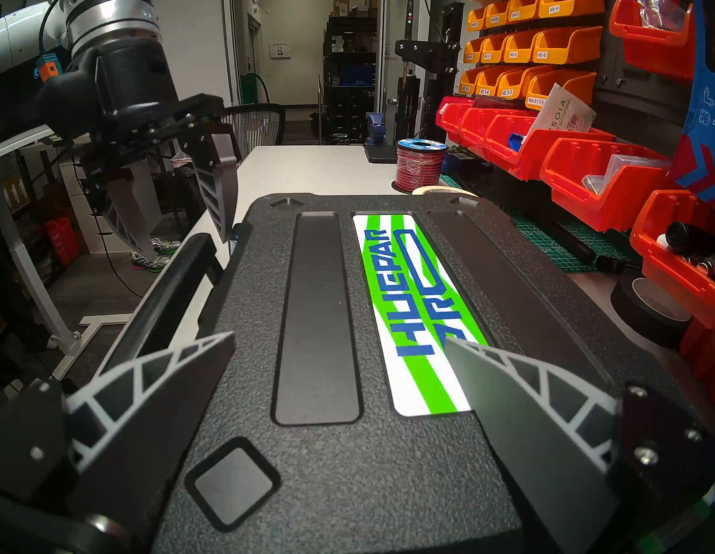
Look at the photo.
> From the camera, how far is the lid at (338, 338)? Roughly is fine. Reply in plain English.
The distance from the camera to the lid at (338, 338) is 12 centimetres.
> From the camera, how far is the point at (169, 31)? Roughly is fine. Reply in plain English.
The distance from the camera to the point at (169, 31) is 261 centimetres.
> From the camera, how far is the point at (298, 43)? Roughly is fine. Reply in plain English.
The distance from the camera to the point at (298, 43) is 421 centimetres.
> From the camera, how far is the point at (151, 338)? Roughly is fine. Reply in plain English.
The distance from the camera to the point at (151, 338) is 12 centimetres.
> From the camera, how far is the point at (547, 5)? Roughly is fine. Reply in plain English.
The distance from the camera to the point at (547, 5) is 39 centimetres.
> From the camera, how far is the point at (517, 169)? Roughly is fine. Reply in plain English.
The distance from the camera to the point at (517, 169) is 40 centimetres.
